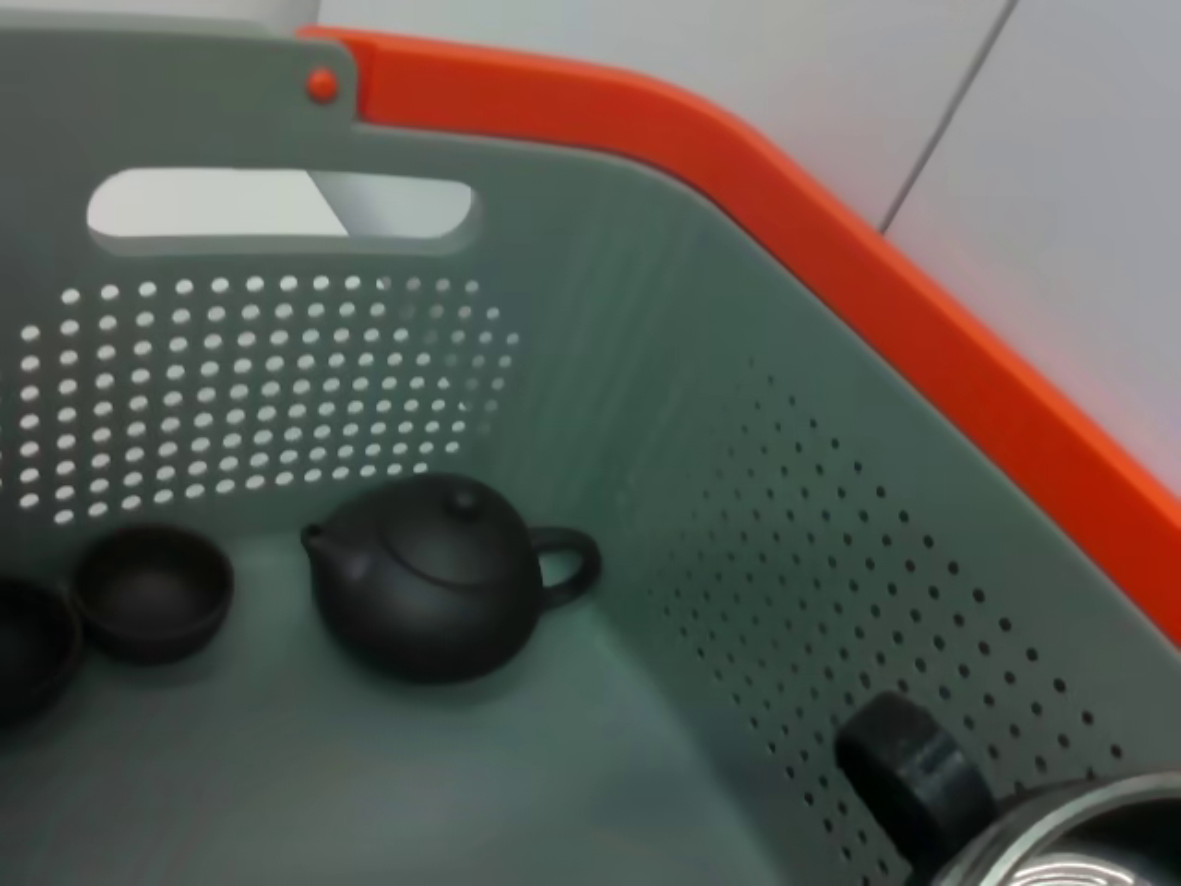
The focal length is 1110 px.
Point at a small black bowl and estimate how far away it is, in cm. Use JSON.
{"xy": [154, 586], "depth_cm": 35.9}
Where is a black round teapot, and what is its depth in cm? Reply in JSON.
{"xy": [429, 586], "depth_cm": 36.0}
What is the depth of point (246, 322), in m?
0.339
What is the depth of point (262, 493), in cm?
38.8
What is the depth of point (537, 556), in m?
0.400
